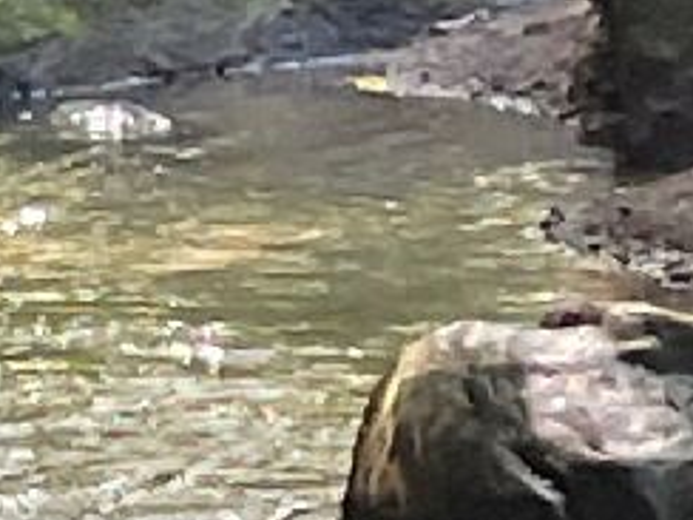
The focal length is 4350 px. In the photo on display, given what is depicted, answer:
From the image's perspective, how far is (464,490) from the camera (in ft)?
15.9

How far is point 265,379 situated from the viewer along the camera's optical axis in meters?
6.28

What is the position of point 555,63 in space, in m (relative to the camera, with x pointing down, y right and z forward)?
(-0.47, 0.51, 10.51)

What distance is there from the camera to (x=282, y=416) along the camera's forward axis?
596 cm

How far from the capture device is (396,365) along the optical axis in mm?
5322

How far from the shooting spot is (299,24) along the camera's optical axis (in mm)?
11637

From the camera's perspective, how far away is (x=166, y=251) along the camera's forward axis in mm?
7706

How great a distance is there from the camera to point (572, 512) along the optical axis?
4748 millimetres

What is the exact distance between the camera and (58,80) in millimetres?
11181

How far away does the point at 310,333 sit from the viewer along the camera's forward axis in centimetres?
670
